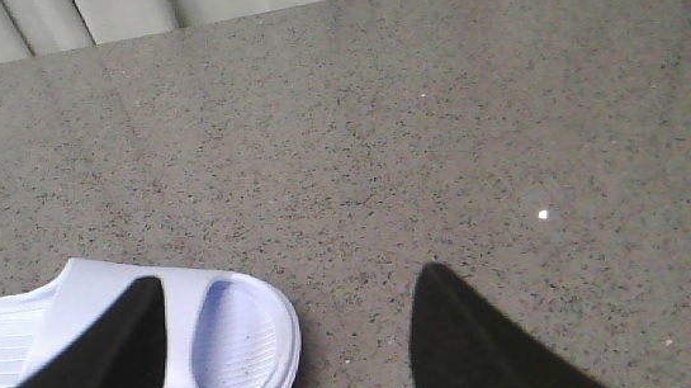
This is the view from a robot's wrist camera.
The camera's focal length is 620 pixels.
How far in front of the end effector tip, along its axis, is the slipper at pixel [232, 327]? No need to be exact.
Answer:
That'd be 18 cm.
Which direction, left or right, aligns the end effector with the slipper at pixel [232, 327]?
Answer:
Should be left.
